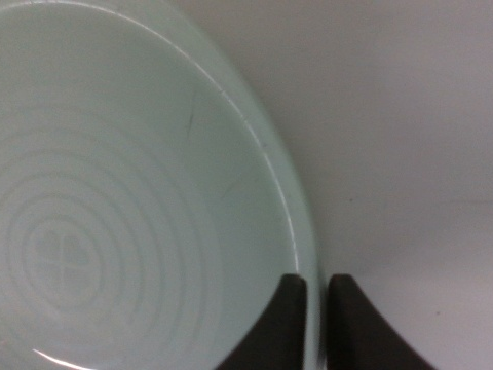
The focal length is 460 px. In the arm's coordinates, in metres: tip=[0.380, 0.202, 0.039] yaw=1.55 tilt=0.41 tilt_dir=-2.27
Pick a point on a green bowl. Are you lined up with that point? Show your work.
Green bowl: pixel (116, 195)
Going straight down, the gripper lands at: (316, 308)
Error right in the image ~ -0.071 m
Error up in the image ~ 0.025 m
Image right, in the arm's axes = (cos(yaw), sin(yaw)) = (cos(1.55), sin(1.55)) = (0.021, 1.000)
Image up, in the arm's axes = (-sin(yaw), cos(yaw)) = (-1.000, 0.021)
Move = error right * image right + error up * image up = -0.071 * (0.021, 1.000) + 0.025 * (-1.000, 0.021) = (-0.026, -0.070) m
Goal = tip + move = (0.380, 0.202) + (-0.026, -0.070) = (0.354, 0.132) m
Length of the move = sqrt((-0.026)**2 + (-0.070)**2) = 0.075 m
Lined up (within 0.02 m)? 0.075 >= 0.02, so no
